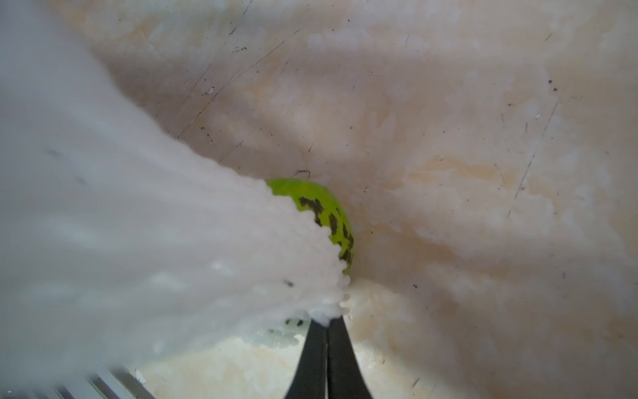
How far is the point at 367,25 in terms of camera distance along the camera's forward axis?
0.175 metres

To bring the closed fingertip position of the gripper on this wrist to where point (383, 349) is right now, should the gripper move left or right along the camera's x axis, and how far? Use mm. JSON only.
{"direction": "right", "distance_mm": 38}

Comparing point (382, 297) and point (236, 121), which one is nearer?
point (382, 297)

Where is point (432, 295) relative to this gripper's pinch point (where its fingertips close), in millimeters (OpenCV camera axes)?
(66, 5, 40)

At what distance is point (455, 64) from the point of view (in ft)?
0.495

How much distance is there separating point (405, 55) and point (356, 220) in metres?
0.118

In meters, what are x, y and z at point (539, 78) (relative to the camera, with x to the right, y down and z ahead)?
(0.132, -0.066, 0.135)

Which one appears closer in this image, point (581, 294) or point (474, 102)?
point (581, 294)

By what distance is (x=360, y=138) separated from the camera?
0.163 meters

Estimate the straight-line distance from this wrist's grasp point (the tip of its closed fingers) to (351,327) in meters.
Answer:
0.061

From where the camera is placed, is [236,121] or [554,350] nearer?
[554,350]

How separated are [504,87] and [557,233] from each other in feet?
0.281

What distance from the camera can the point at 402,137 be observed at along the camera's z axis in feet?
0.506

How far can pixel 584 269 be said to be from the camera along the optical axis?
116mm

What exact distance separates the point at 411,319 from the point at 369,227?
0.187ft

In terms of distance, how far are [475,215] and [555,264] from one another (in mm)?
43

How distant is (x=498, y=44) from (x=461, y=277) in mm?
141

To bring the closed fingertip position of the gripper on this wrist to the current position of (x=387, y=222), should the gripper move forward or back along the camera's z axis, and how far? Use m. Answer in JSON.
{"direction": "forward", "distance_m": 0.053}

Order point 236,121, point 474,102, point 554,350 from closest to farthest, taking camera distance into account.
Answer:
point 554,350 → point 474,102 → point 236,121

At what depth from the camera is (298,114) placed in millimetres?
182

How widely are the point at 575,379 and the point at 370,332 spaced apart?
0.100m

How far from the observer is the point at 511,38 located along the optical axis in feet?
0.469

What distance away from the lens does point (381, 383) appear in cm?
13.6

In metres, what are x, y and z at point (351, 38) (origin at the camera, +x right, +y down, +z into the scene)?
(0.024, -0.117, 0.178)

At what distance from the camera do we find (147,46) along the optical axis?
0.840 ft

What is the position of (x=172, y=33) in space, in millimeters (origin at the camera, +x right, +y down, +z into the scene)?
(-164, -167, 245)

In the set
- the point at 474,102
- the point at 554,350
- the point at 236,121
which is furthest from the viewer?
the point at 236,121
